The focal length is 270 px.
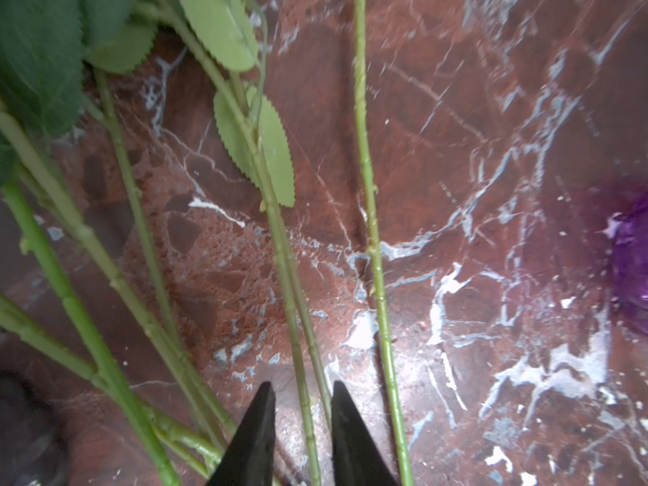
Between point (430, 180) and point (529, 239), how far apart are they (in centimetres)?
6.6

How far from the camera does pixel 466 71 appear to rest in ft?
0.500

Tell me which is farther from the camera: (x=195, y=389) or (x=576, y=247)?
(x=576, y=247)

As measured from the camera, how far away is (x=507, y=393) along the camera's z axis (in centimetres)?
15.8

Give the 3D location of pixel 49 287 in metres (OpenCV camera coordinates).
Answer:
(-0.120, 0.018, 0.109)

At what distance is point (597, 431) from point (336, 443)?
0.184m

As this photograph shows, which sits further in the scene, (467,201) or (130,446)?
(467,201)

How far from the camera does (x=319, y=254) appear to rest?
0.136 m

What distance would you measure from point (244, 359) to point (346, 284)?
0.060 metres

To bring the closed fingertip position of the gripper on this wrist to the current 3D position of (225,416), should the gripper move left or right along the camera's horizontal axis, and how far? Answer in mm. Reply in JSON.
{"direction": "left", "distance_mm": 38}

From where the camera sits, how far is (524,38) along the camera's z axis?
0.160 metres

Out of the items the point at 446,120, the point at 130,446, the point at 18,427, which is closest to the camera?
the point at 18,427

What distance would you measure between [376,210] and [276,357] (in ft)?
0.278

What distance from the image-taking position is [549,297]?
0.163 m

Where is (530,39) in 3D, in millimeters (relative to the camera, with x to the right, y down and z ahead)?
(114, -106, 160)

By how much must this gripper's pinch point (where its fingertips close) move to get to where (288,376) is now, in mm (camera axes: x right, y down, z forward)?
(-9, 10, 39)

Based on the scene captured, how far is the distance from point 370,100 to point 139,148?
113 mm

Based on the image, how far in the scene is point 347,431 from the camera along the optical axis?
0.232ft

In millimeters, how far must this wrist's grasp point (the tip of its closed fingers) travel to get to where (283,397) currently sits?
44

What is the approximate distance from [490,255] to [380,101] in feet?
0.319

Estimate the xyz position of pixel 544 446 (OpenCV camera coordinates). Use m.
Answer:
(0.122, 0.106, 0.163)

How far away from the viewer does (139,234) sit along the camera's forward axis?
11.8 centimetres

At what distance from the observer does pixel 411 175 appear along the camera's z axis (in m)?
0.146

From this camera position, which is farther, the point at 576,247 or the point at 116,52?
the point at 576,247

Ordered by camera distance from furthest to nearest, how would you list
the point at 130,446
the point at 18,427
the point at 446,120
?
the point at 446,120
the point at 130,446
the point at 18,427

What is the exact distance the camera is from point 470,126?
0.153 m

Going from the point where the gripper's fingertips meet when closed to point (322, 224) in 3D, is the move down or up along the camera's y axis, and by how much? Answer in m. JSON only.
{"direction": "up", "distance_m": 0.059}
